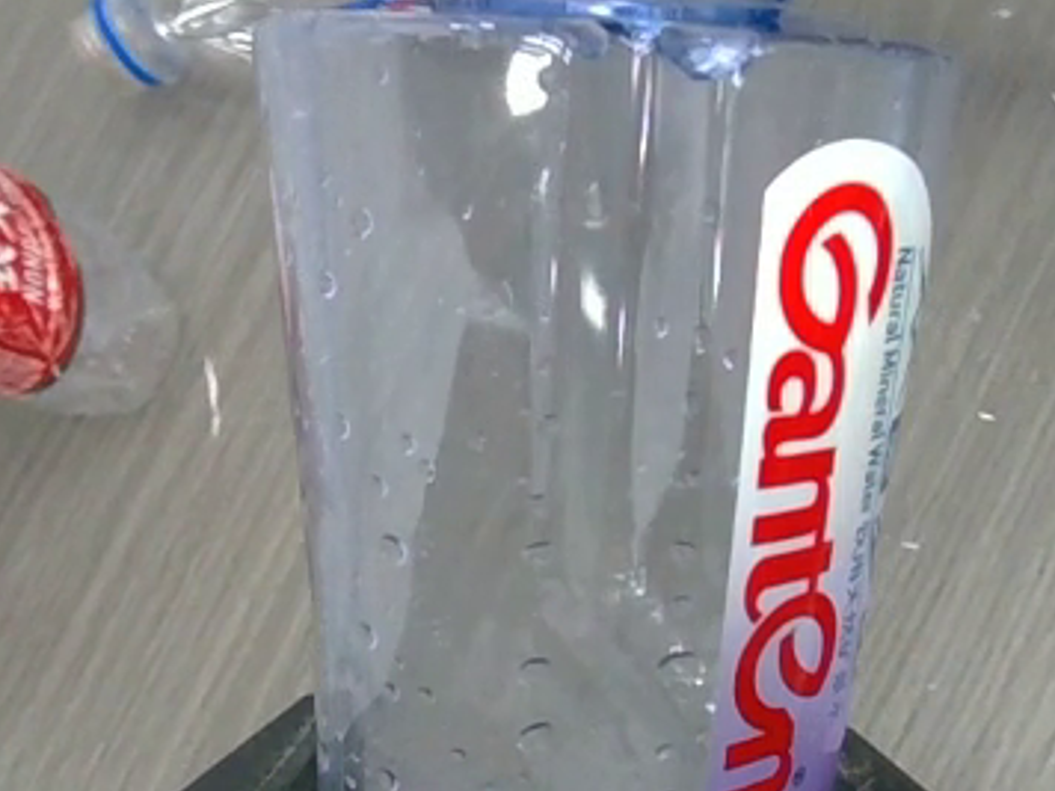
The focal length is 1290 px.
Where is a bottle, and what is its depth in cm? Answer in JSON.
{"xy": [603, 182], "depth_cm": 8.2}
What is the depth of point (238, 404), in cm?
36.9
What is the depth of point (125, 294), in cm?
35.8
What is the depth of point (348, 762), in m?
0.107
